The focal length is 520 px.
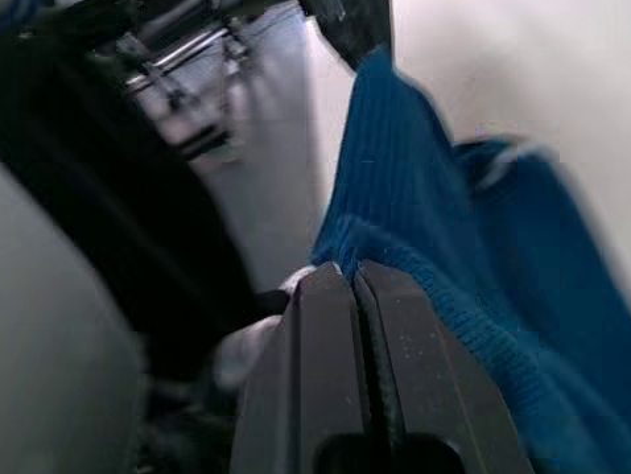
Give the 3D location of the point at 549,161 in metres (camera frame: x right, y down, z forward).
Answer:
(0.109, -0.035, 0.242)

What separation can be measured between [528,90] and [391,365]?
0.266 metres

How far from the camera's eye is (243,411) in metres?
0.062

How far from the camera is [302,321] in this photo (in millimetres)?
70

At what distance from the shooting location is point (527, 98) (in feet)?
0.930

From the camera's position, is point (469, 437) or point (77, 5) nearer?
point (469, 437)

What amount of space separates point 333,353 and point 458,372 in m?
0.016

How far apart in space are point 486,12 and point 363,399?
353mm

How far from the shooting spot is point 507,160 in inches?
9.76

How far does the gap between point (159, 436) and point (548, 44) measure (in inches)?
14.08

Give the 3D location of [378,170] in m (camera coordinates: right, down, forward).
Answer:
(0.015, -0.016, 0.126)

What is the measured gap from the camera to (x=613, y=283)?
197mm

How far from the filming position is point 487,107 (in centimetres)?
29.6

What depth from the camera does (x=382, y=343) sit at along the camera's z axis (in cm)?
6.8

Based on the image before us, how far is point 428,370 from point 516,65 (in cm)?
28.7

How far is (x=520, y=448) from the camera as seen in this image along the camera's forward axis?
5.9 cm

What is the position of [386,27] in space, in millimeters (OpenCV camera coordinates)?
(29, -87, 213)

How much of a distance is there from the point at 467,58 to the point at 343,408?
0.319m

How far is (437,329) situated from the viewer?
71 mm
